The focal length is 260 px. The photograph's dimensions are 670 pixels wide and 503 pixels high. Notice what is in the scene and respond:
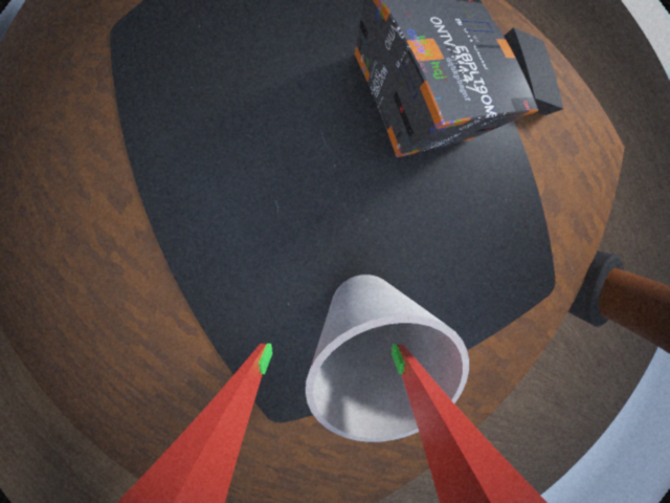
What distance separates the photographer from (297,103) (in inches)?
6.29

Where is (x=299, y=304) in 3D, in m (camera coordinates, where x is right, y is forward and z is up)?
(-0.026, 0.184, -0.039)

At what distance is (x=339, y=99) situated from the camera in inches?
6.29

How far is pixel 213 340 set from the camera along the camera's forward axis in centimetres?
18.9

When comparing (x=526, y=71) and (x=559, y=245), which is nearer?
(x=526, y=71)

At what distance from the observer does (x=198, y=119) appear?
0.159m

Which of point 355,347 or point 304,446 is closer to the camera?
point 355,347

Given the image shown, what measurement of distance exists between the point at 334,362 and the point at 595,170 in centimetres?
33.5

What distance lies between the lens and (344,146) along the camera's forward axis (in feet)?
0.544

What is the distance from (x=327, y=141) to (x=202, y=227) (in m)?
0.111

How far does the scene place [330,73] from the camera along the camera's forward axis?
0.156 metres

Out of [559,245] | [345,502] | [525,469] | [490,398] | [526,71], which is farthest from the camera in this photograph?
[525,469]

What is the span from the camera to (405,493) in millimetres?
1173

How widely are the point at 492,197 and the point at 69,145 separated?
43.1 cm

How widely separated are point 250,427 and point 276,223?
209 mm

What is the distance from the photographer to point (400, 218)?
175 mm

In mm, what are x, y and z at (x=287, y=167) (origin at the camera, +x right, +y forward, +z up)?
(-33, 168, 58)
